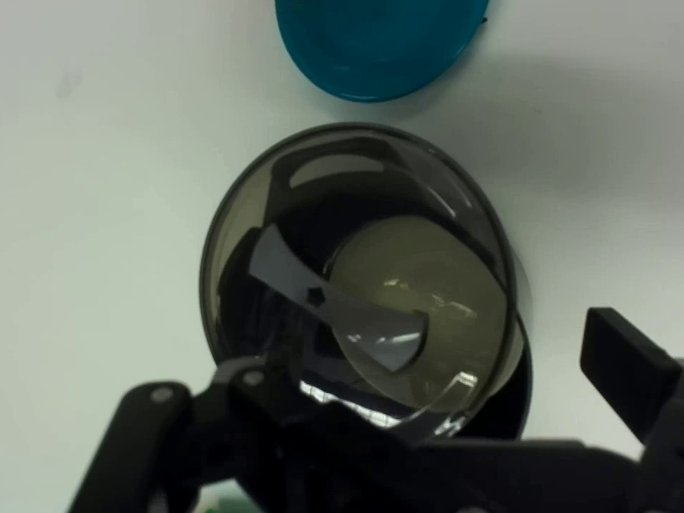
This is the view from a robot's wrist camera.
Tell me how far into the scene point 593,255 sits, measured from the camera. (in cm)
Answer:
21.7 centimetres.
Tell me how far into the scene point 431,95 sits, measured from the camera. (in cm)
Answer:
22.9 centimetres.
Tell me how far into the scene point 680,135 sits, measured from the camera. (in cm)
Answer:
19.9 centimetres.
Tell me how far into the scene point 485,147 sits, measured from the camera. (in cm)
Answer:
22.5 centimetres.
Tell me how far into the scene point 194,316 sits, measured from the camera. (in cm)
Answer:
30.1 centimetres.
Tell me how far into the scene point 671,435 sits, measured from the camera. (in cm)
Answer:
9.0 centimetres.
